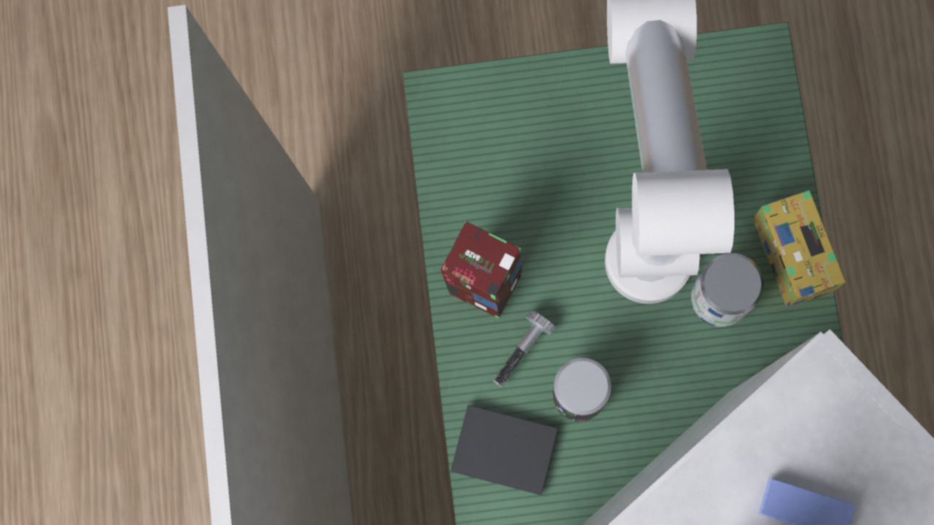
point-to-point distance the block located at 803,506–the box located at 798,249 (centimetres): 61
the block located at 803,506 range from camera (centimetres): 114
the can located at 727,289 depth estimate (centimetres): 165
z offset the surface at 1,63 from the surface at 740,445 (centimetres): 143
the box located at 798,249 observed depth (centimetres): 169
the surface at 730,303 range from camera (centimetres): 165
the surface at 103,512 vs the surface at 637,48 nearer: surface at 637,48
